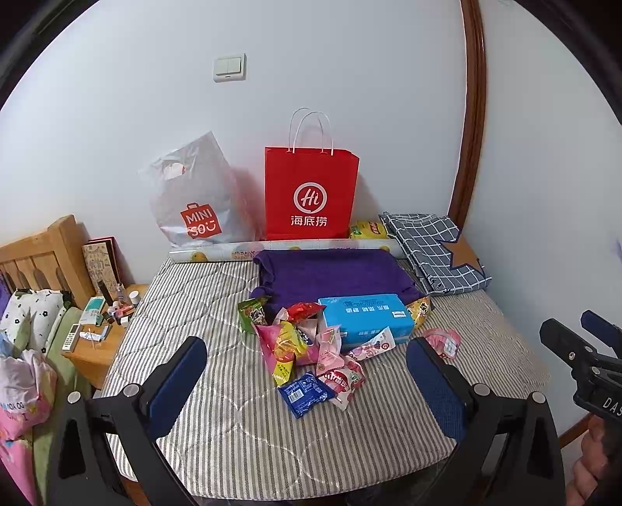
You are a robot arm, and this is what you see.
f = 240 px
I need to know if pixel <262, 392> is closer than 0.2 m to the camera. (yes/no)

no

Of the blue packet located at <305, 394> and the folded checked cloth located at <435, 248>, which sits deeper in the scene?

the folded checked cloth

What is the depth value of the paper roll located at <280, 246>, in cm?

59.3 cm

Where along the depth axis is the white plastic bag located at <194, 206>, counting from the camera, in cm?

51.9 cm

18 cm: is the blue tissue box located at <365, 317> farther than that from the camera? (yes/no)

yes

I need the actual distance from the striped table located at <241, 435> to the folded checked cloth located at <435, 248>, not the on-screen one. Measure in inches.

26.2 in

